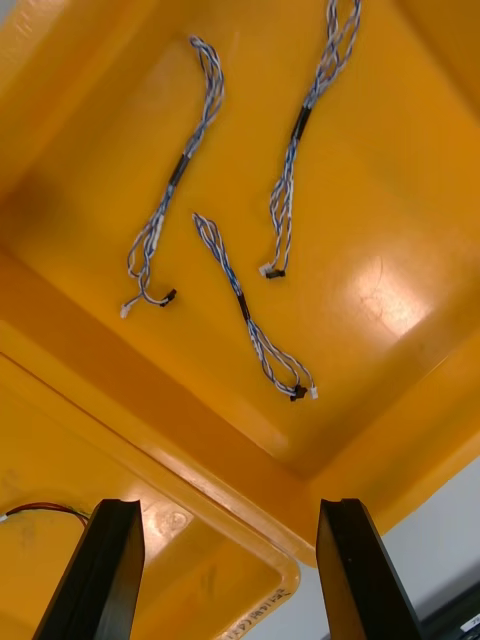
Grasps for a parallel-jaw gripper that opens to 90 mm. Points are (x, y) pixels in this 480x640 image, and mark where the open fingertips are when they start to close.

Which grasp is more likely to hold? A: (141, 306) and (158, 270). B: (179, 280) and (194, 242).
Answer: A

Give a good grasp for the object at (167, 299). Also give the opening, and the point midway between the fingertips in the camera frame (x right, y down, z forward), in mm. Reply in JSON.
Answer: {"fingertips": [[136, 308], [159, 267]], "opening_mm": 32, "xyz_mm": [-55, -21, 261]}

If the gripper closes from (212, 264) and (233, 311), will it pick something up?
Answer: No

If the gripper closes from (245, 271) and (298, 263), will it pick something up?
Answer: No

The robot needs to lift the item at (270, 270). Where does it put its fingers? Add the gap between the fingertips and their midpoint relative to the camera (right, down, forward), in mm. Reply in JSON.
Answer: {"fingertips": [[257, 239], [284, 296]], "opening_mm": 43, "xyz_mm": [27, -34, 264]}

